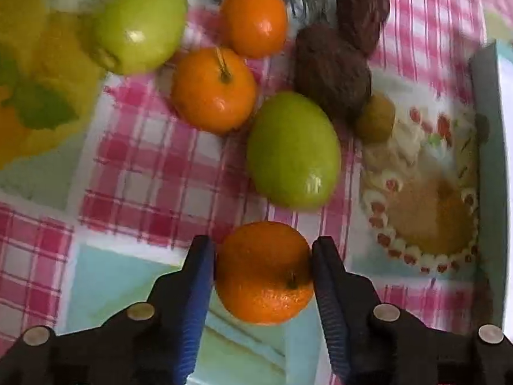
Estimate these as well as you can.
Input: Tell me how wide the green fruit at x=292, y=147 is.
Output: approximately 0.04 m
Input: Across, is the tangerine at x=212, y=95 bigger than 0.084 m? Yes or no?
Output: no
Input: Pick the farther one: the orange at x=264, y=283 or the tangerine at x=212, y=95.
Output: the tangerine
